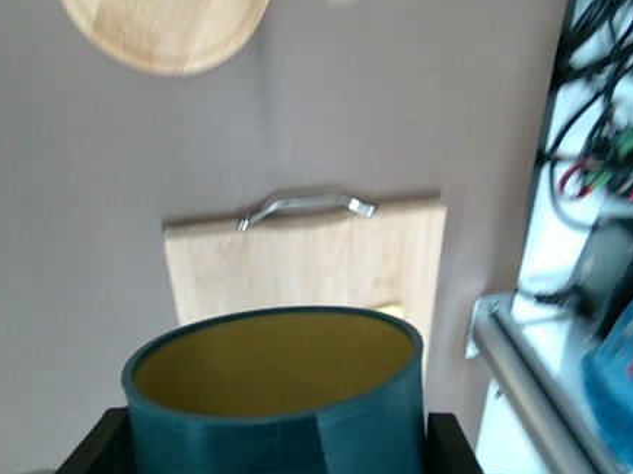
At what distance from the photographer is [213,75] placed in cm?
40.6

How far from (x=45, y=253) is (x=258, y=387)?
0.352 meters

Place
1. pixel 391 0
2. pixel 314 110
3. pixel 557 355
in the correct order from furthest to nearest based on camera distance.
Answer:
pixel 557 355 → pixel 314 110 → pixel 391 0

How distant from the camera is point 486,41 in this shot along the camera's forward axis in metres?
0.430

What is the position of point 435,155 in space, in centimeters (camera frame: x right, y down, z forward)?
(10.0, -6.9, 47.6)

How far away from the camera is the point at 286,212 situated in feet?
1.555

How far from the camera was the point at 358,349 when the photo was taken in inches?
6.59

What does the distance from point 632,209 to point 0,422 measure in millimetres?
651

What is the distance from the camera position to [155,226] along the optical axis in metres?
0.463

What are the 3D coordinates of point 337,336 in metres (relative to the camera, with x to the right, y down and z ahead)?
(0.006, 0.030, 0.171)

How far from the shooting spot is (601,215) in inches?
21.84

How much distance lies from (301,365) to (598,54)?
40.5 cm

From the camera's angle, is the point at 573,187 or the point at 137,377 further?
the point at 573,187

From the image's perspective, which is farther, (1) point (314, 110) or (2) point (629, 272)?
(2) point (629, 272)

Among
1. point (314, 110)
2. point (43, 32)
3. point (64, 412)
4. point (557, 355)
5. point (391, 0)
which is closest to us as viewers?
point (43, 32)

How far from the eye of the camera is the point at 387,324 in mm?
161

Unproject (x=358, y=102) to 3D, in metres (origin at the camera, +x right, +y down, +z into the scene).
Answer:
(0.032, -0.104, 0.438)

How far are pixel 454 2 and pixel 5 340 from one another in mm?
466

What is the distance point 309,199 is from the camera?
471 millimetres

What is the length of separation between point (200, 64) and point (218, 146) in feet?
0.220

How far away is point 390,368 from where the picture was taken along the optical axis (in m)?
0.159

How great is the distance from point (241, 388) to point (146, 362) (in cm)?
3.2

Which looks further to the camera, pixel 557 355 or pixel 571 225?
pixel 557 355
